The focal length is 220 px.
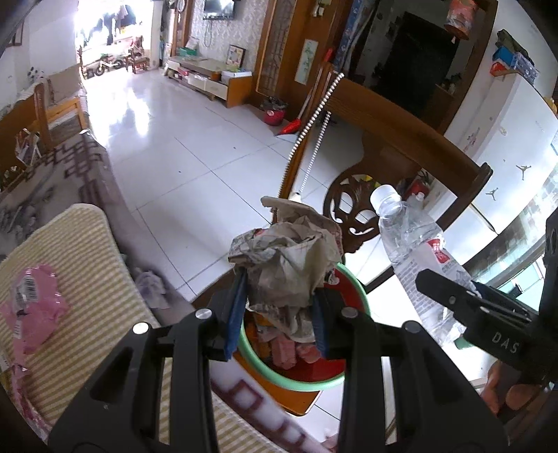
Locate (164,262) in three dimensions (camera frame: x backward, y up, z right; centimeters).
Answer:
(-97.7, -22.8, -58.0)

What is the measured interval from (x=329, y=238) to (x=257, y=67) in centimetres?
254.5

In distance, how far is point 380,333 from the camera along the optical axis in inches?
2.69

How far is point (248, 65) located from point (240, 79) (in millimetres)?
307

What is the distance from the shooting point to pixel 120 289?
205 millimetres

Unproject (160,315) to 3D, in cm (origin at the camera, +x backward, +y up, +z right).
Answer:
(-20.4, -11.2, -13.6)

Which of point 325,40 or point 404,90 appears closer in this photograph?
point 325,40

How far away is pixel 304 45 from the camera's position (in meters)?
1.570

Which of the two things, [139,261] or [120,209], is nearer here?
[139,261]

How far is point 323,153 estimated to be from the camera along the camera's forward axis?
1.913m

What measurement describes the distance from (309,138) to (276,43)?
203.2 centimetres

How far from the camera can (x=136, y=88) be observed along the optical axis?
2.396 metres

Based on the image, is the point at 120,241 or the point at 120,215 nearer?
the point at 120,241

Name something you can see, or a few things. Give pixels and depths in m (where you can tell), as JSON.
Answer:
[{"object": "bottle", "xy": [415, 251]}, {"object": "striped yellow cushion", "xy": [87, 279]}, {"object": "pink wrapper", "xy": [33, 307]}, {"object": "patterned cloth", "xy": [52, 181]}, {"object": "green-rimmed basin", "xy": [352, 289], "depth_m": 0.385}, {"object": "bead chain", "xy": [314, 118]}]

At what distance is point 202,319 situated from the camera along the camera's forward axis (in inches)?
2.86

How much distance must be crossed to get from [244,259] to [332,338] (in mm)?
60

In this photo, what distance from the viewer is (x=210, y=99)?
227.7 centimetres

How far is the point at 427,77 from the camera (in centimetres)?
212.5
